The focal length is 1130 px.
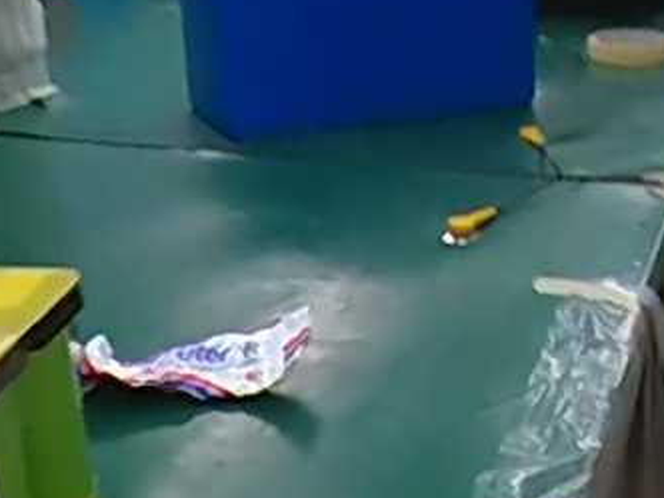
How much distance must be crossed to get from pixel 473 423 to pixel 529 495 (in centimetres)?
7.5

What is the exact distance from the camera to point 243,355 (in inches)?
21.19

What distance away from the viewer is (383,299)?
1.992 feet

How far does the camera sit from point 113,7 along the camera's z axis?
5.296ft

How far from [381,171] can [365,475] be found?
1.051 feet

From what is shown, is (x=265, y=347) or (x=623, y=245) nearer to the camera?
(x=265, y=347)

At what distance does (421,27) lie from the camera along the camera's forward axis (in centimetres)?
84.3

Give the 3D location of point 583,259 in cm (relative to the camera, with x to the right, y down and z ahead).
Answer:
(14.4, 0.6, 64.0)

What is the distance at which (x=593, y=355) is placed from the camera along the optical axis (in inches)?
21.09

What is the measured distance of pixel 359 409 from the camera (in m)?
0.52

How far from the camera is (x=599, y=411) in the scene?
488 millimetres

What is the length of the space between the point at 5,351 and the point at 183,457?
225mm

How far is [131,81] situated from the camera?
5.492ft

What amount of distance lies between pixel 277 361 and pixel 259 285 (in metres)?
0.12

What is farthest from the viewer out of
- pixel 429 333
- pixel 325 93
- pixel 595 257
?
pixel 325 93

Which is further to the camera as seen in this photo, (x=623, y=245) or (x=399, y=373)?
(x=623, y=245)

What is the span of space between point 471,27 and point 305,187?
0.19 m

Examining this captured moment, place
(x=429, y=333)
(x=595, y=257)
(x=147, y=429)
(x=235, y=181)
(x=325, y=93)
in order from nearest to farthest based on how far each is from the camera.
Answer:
(x=147, y=429) < (x=429, y=333) < (x=595, y=257) < (x=235, y=181) < (x=325, y=93)

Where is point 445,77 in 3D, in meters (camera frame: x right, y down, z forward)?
(0.085, -0.130, 0.854)

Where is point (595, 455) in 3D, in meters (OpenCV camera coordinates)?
(0.109, 0.086, 0.462)

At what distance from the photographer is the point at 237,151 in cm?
82.1

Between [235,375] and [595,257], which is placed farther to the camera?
[595,257]

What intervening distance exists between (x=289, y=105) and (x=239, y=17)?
78 millimetres
